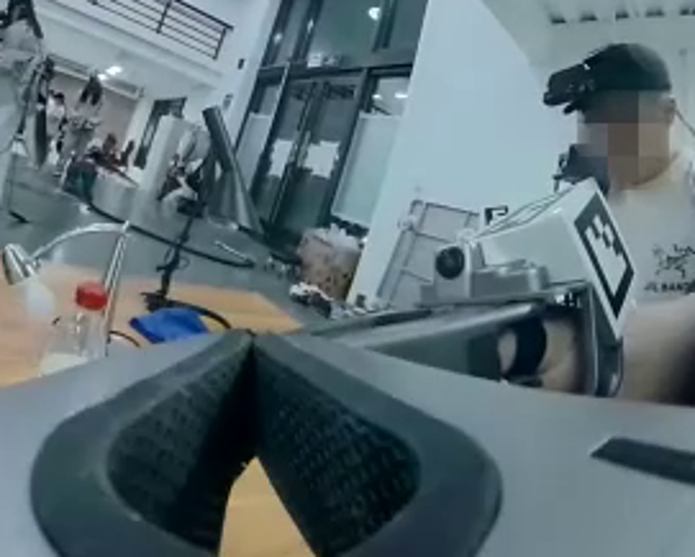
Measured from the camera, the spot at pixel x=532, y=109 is 269.0 cm away.
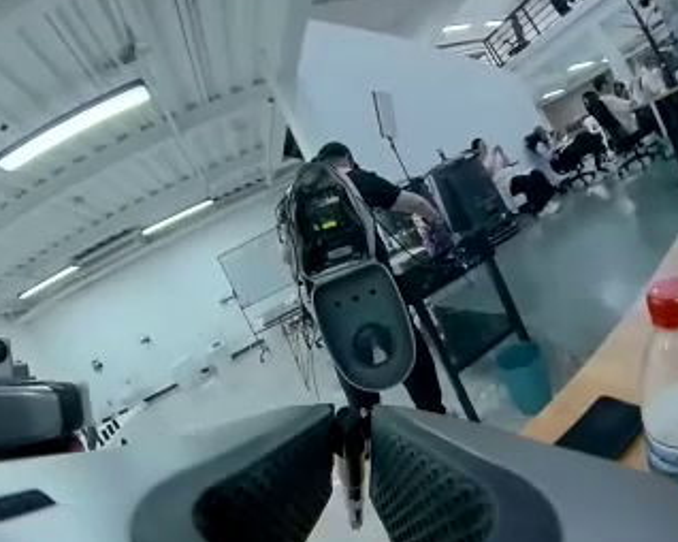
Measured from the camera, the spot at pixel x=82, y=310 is 402.8 cm away.
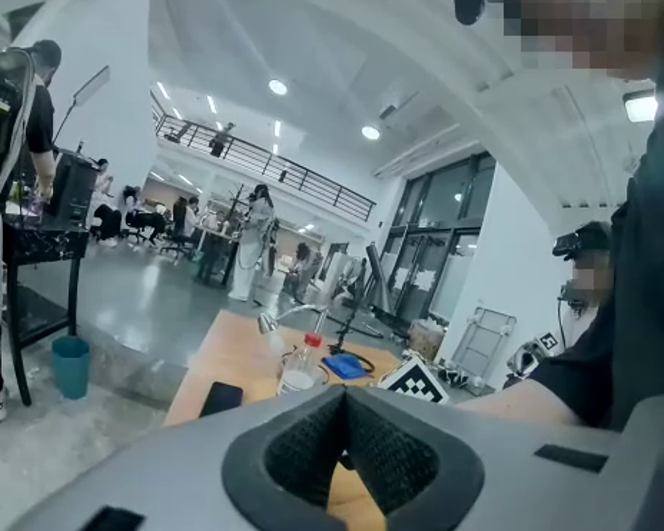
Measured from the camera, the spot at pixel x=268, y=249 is 274.2 cm away.
